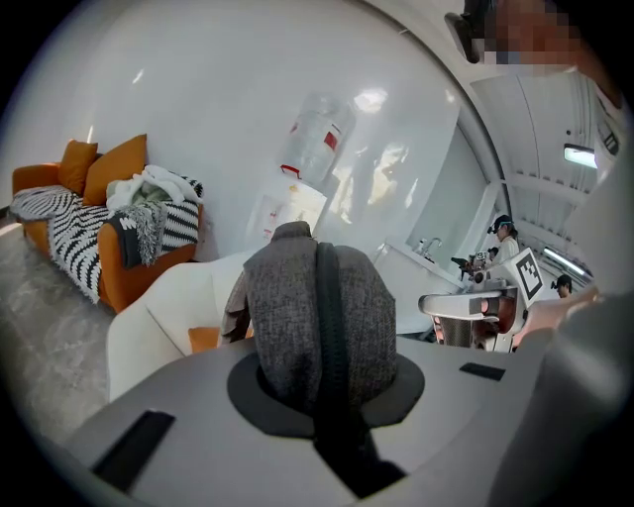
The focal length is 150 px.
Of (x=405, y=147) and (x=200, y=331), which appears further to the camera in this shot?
(x=405, y=147)

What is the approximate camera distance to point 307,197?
2.082 feet

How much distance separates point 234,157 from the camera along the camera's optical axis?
725mm

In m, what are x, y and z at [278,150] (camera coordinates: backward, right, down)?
(-0.769, -0.229, -0.610)

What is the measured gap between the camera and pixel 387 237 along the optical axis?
1.222 metres

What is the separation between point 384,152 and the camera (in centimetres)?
91.6

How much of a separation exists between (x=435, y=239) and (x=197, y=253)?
2.031 metres

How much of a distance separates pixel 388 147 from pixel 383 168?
0.172m

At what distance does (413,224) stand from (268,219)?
1.265m

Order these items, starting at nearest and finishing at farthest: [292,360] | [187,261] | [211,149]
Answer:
[292,360]
[211,149]
[187,261]

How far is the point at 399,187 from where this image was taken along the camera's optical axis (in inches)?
41.57

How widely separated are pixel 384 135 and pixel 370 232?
74.6cm

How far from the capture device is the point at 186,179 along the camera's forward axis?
657mm

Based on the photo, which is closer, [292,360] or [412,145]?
[292,360]

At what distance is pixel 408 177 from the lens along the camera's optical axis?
1036 millimetres

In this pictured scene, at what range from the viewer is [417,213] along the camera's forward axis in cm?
120.5

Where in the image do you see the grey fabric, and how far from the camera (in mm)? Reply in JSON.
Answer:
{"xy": [296, 307], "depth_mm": 56}

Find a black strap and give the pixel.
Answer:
(332,396)

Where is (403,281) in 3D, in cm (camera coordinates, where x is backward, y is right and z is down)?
(-98.5, 62.1, 20.9)
